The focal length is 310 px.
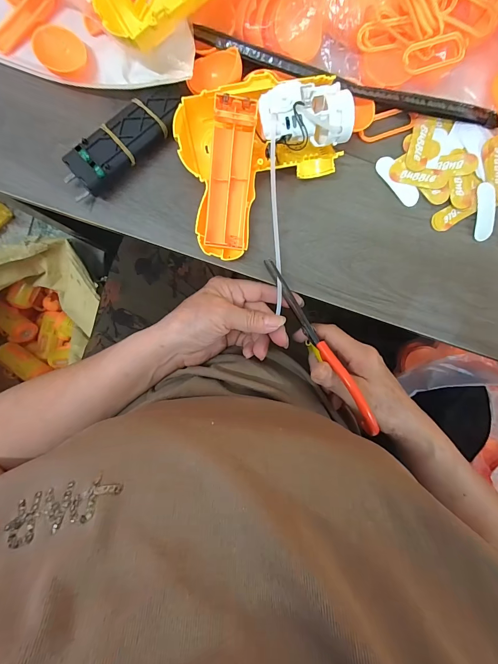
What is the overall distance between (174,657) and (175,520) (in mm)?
46

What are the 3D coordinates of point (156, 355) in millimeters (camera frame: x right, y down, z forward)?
(-78, 20, 262)

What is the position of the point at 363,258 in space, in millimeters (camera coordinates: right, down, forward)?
(106, -69, 289)

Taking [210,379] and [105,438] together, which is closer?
[105,438]

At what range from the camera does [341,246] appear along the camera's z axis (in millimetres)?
288

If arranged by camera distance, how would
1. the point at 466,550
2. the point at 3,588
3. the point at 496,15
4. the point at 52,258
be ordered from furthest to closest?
1. the point at 52,258
2. the point at 496,15
3. the point at 466,550
4. the point at 3,588

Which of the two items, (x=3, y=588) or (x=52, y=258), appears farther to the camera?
(x=52, y=258)

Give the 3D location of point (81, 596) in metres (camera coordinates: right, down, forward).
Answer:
(-0.066, 0.105, 0.123)

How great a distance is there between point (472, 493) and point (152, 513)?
26.5cm

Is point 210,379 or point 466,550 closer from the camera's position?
point 466,550

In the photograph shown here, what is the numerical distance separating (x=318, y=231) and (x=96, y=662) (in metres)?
0.30

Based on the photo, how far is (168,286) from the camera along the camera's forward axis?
1.237ft

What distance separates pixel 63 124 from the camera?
0.26 m

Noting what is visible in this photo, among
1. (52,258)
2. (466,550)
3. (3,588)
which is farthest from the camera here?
(52,258)

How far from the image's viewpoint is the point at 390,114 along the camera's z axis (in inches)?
11.09

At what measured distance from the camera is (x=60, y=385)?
25.3 centimetres

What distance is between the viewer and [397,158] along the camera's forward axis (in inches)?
11.18

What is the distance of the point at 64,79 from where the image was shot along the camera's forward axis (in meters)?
0.25

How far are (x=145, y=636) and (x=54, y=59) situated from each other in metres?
0.37

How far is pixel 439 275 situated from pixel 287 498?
0.825 ft

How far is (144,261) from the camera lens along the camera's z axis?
14.86 inches

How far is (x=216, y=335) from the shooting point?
26.2cm

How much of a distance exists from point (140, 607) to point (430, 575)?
5.25 inches
